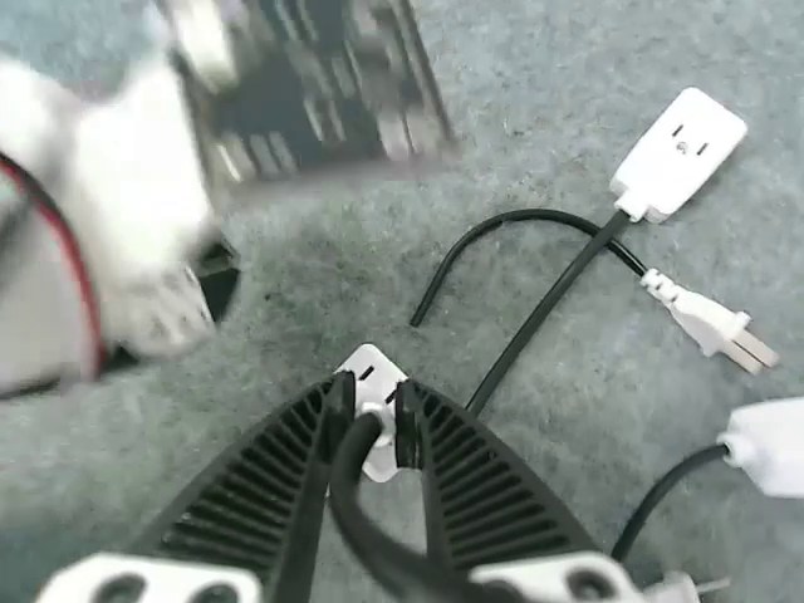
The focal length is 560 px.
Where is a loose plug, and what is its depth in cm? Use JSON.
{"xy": [722, 332], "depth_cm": 20.4}
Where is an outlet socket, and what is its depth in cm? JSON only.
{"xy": [679, 151], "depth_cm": 22.4}
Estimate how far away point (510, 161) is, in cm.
24.6
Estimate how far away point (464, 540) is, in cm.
8.3
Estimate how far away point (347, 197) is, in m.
0.238
